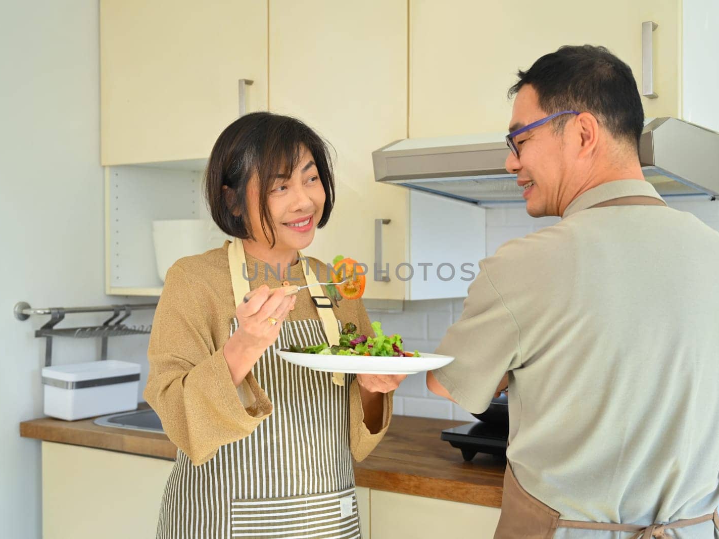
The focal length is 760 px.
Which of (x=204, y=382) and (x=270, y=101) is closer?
(x=204, y=382)

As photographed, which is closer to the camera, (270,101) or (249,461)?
(249,461)

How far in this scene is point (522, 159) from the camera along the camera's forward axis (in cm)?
125

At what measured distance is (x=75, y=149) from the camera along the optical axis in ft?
8.31

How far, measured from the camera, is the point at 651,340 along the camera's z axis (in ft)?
3.33

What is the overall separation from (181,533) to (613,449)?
2.64 feet

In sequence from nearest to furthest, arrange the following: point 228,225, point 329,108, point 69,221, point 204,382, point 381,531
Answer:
point 204,382, point 228,225, point 381,531, point 329,108, point 69,221

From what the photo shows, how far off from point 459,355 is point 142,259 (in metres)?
1.84

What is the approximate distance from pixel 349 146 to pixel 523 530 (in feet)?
3.98

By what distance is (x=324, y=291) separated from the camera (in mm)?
1565

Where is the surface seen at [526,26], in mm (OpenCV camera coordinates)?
(393, -574, 1799)

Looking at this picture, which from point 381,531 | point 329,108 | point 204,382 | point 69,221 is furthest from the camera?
point 69,221

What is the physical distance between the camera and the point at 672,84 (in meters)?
1.62

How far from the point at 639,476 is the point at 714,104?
1148mm

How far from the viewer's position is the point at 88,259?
2583 millimetres

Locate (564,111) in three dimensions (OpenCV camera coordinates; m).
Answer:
(0.31, -0.24, 1.17)

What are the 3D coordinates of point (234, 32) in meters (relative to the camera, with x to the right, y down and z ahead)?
(-0.38, -0.71, 2.29)

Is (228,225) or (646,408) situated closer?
(646,408)

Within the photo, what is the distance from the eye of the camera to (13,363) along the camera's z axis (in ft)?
7.69

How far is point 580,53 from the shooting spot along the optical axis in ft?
3.87

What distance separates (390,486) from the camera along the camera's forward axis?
1.75 metres

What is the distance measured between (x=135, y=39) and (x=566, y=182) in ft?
5.92

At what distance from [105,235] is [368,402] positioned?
149 centimetres
